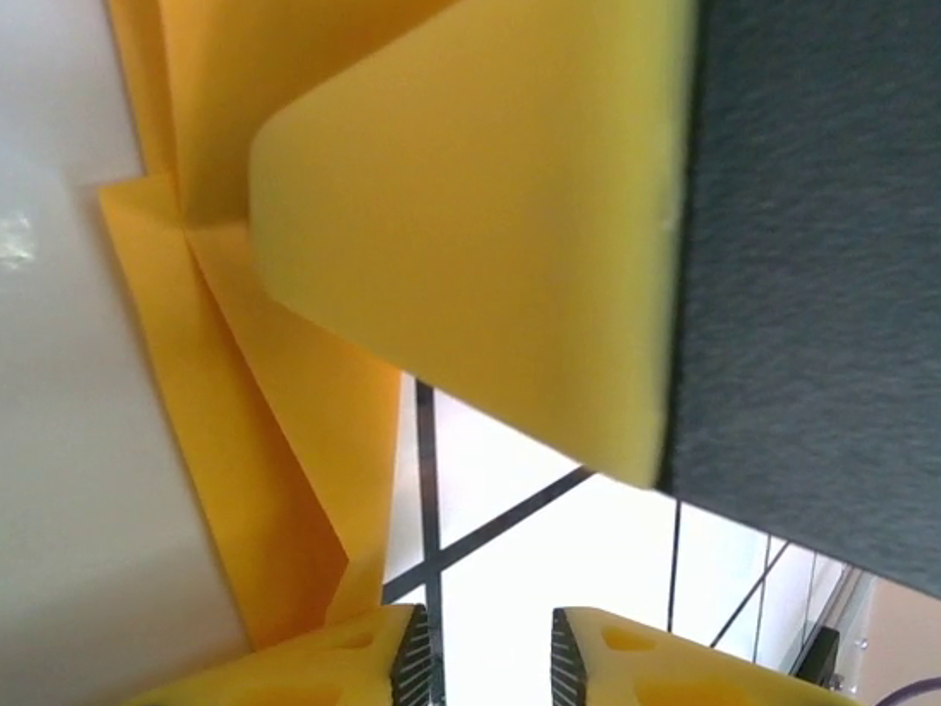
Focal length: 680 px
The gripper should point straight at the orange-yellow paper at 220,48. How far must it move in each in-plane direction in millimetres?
27 mm to the left; 73 mm up.
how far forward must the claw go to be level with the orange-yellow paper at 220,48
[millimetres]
~6 mm.
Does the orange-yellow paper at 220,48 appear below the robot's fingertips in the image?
No.
